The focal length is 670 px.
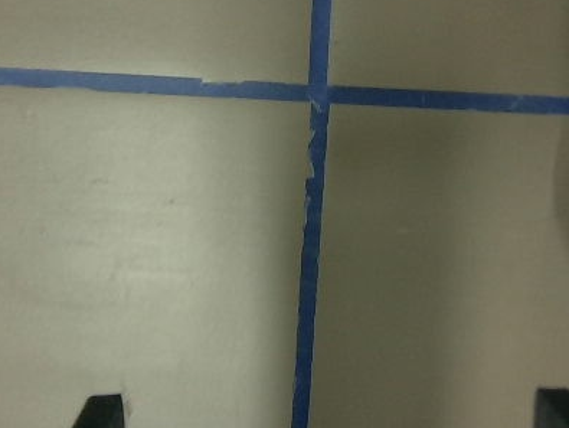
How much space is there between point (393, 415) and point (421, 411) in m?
0.016

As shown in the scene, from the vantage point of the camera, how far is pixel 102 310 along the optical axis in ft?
1.286

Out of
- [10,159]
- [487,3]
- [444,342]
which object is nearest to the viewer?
[487,3]

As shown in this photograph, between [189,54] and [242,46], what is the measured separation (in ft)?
0.095

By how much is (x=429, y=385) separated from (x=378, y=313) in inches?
2.15

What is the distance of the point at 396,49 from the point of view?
35.0cm

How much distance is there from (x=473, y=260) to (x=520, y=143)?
0.070m

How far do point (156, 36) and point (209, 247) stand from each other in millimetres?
120

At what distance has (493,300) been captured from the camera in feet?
1.267

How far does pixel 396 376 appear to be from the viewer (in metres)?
0.400

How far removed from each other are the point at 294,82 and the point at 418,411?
0.207m

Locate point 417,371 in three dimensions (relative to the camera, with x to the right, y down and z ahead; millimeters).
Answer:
(77, 91, 398)

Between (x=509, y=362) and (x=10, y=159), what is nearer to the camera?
(x=10, y=159)

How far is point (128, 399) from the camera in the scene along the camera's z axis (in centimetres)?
40.6

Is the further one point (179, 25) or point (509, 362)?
point (509, 362)

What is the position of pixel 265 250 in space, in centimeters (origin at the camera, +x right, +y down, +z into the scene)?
(-1.1, 2.0, 38.0)

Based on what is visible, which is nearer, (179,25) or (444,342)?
(179,25)

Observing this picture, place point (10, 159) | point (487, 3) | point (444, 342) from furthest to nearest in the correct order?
point (444, 342)
point (10, 159)
point (487, 3)

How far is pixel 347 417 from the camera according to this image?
407mm

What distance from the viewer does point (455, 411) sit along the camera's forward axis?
40.5 centimetres

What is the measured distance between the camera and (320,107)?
0.359 metres

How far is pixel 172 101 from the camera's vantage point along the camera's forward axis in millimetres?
359

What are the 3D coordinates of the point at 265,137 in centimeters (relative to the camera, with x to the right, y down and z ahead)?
(-1.0, -4.2, 36.4)
